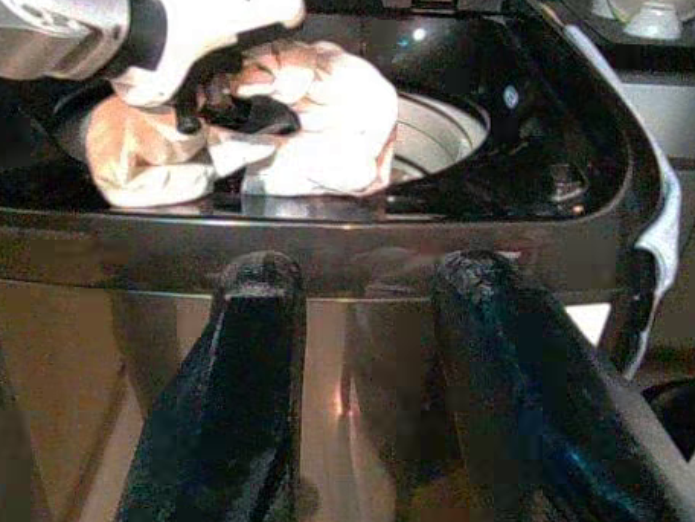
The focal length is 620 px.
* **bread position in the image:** not visible
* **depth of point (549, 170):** 44.4 cm
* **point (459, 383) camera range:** 8.5 cm
